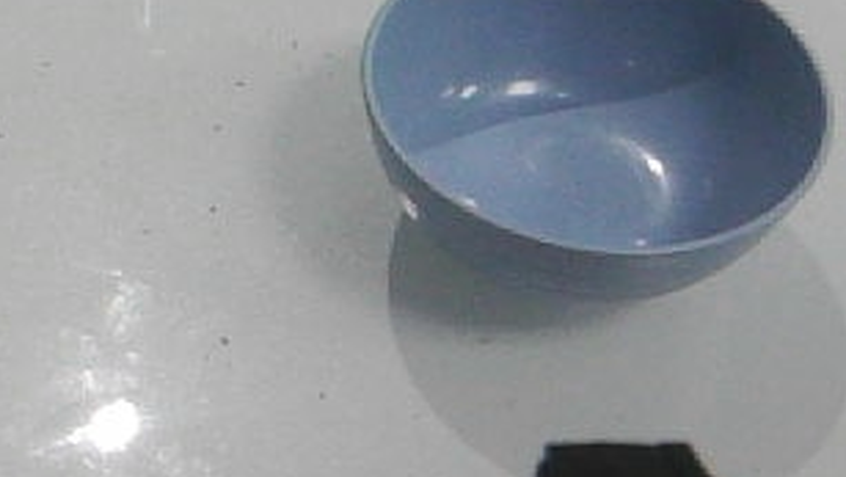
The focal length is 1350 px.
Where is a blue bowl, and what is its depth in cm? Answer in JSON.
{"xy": [596, 117], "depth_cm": 45.4}
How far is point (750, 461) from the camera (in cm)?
37.6
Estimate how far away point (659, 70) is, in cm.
44.8
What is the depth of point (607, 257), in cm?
35.5
